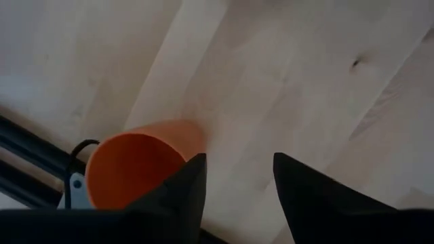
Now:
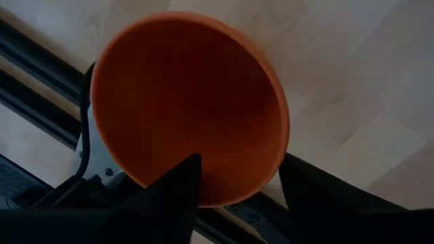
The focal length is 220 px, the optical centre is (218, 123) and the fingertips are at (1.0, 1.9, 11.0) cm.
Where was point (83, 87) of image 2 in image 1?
[68, 164]
